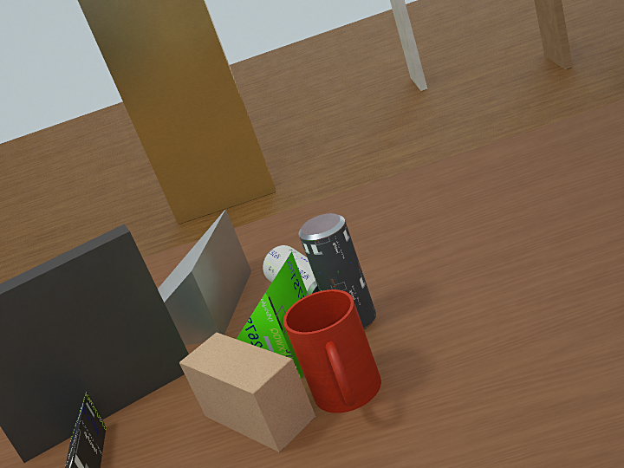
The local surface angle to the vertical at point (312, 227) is 90°.
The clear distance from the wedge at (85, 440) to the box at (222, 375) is 4.7 inches.
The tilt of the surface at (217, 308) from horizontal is 90°.
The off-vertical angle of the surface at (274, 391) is 0°.
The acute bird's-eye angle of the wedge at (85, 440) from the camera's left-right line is 81°.
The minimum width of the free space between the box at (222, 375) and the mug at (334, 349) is 0.4 inches.
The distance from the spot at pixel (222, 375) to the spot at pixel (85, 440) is 6.8 inches.
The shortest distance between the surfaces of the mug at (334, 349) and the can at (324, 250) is 2.2 inches.
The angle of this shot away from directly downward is 64°.
